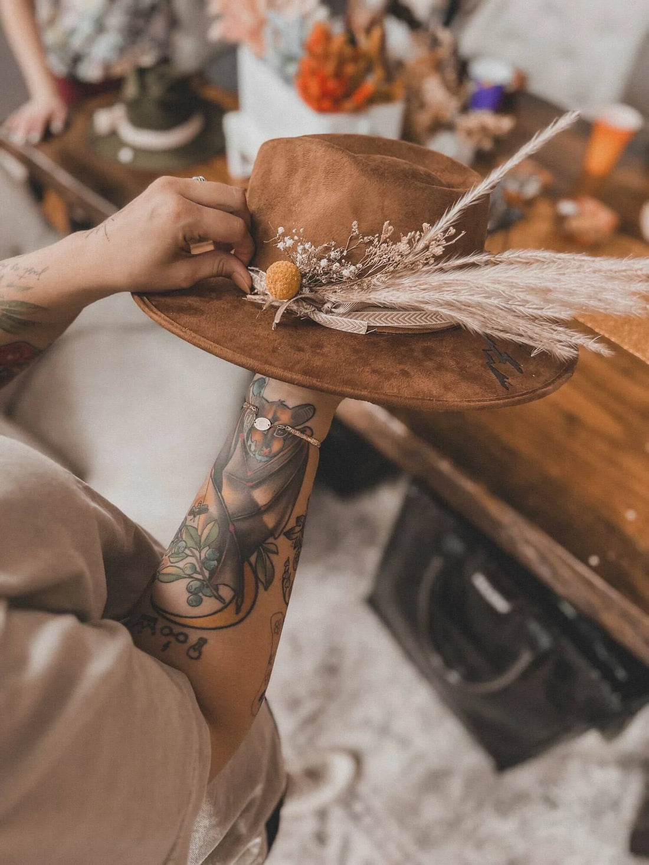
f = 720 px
1. How much is the distance from the hat crown at (356, 190) to the brown suede hat at (325, 218)? Reply in plain English.
The segment joining the hat crown at (356, 190) and the brown suede hat at (325, 218) has a length of 3.0 cm.
2. How far does the baby's breath sprig at (369, 252) sit from the beaded bracelet at (280, 426)? Reply in plain English.
The segment joining the beaded bracelet at (280, 426) and the baby's breath sprig at (369, 252) has a length of 15.0 cm.
3. Find the depth of the beaded bracelet. Reply in plain English.
Along the camera's viewing axis, the beaded bracelet is 57.1 cm out.
4. Need to know how long the hat crown at (356, 190) is before moving on. Reply in plain English.
Along its longest axis, the hat crown at (356, 190) measures 17.7 cm.
